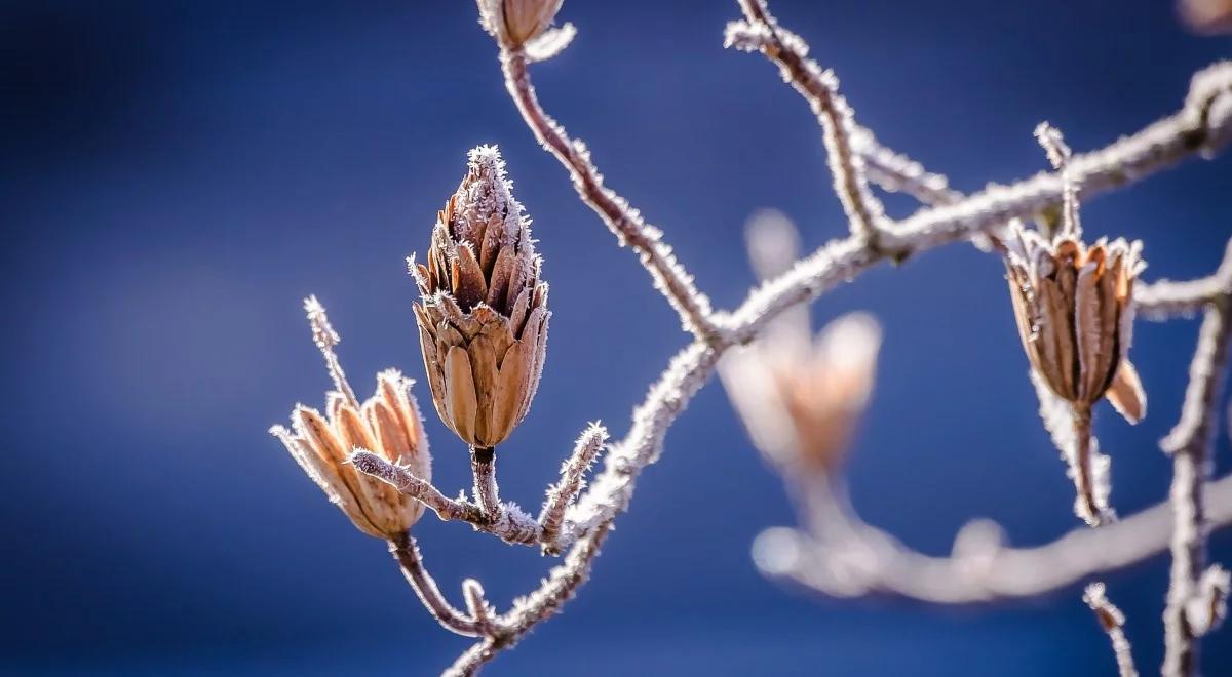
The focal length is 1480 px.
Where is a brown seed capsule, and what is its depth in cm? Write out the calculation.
Position in the image: (482, 307)
Opposite edges: (482, 147), (482, 447)
Apparent size = 447 − 147 = 300 px
Actual size ≈ 5.4 cm
Depth = focal length × actual size ÷ apparent size = 1480 × 5.4 ÷ 300 = 26.6 cm
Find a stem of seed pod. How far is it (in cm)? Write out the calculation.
Position in the image: (1084, 466)
Opposite edges: (1078, 404), (1092, 525)
Apparent size = √((1092 − 1078)² + (525 − 404)²) = 122 px
Actual size ≈ 2.6 cm
Depth = focal length × actual size ÷ apparent size = 1480 × 2.6 ÷ 122 = 31.5 cm
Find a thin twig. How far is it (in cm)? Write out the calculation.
Position in the image: (609, 202)
Opposite edges: (500, 51), (715, 334)
Apparent size = √((715 − 500)² + (334 − 51)²) = 355 px
Actual size ≈ 7.8 cm
Depth = focal length × actual size ÷ apparent size = 1480 × 7.8 ÷ 355 = 32.5 cm
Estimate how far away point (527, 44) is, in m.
0.308
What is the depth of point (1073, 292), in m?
0.297
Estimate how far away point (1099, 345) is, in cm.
29.9
